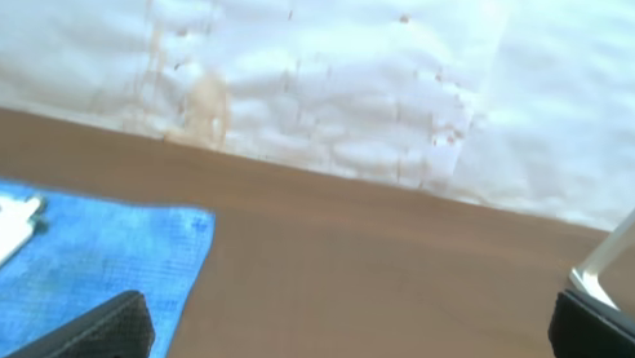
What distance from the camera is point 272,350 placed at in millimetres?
352

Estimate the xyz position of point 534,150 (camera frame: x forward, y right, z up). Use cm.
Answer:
(65.2, 35.1, 4.6)

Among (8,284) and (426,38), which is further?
(426,38)

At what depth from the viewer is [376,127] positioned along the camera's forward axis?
63.4 centimetres

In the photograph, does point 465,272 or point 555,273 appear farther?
point 555,273

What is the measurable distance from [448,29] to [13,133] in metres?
0.60

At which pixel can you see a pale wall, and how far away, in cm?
(350, 44), 58.4 cm

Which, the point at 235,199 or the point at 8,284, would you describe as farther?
the point at 235,199

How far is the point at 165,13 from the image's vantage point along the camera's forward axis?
0.57 meters

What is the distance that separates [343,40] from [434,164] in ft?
0.79

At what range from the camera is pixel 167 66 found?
0.60 meters

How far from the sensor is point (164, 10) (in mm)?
567

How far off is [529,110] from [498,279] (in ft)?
0.91

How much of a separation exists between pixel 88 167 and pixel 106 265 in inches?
7.40

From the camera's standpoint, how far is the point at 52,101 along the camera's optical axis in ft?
2.02

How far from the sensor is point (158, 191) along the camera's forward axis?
0.52 meters

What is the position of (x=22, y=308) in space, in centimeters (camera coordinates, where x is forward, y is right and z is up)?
(33.5, -22.5, -9.8)

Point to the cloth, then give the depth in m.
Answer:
(90, 270), 0.381 m

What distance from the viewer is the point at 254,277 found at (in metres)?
0.42
